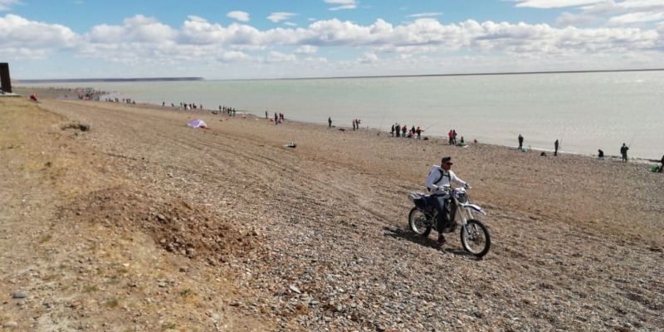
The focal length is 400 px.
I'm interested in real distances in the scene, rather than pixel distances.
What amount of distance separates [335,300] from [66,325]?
3.79 meters

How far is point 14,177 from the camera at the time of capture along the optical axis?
1103 centimetres

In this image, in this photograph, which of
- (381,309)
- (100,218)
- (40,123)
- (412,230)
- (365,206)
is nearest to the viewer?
(381,309)

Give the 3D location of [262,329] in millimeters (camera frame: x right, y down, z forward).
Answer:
(-984, 2316, 5738)

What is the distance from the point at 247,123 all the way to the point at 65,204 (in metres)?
44.6

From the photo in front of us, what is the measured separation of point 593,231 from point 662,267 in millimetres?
3056

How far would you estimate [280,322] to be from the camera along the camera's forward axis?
6008mm

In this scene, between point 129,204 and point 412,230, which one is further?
point 412,230

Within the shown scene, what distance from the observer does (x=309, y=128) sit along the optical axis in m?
51.4

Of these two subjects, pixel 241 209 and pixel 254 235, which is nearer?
pixel 254 235

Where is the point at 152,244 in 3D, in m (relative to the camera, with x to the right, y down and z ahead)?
(-3.47, 1.52, 7.81)

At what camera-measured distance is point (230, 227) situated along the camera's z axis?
9375mm

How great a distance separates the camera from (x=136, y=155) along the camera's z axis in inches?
693

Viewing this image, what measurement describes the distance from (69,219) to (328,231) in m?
5.70

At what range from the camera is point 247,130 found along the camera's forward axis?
41.6m

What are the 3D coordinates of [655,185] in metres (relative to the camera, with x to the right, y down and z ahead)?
(17.35, 1.05, 21.69)

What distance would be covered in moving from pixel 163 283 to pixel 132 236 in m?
1.99

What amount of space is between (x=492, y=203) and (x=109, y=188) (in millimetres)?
12898

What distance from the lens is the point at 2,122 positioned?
750 inches

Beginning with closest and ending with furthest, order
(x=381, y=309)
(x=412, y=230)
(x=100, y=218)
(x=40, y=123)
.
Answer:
(x=381, y=309) → (x=100, y=218) → (x=412, y=230) → (x=40, y=123)

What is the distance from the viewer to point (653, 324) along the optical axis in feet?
22.8

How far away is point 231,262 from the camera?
7934mm

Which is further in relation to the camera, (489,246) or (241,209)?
(241,209)
